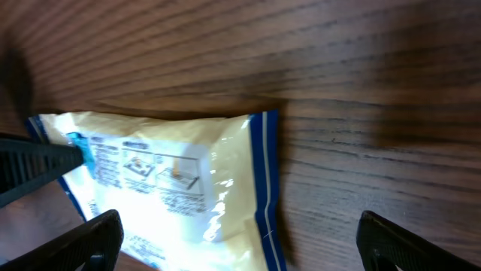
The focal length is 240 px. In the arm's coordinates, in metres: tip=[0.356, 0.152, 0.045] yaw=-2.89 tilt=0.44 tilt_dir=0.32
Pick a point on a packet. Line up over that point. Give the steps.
Packet: at (184, 174)
Where the gripper would land: (273, 167)
Error right in the image ~ -0.045 m
Error up in the image ~ -0.005 m
Image right, in the arm's axes = (cos(yaw), sin(yaw)) = (cos(-2.89), sin(-2.89)) = (-0.969, -0.249)
Image up, in the arm's axes = (-sin(yaw), cos(yaw)) = (0.249, -0.969)
Move = error right * image right + error up * image up = -0.045 * (-0.969, -0.249) + (-0.005) * (0.249, -0.969) = (0.042, 0.016) m
New position = tip + move = (0.356, 0.152) + (0.042, 0.016) = (0.398, 0.168) m
Distance to move = sqrt(0.042**2 + 0.016**2) = 0.045 m
Already lined up (within 0.02 m)? 0.045 >= 0.02, so no
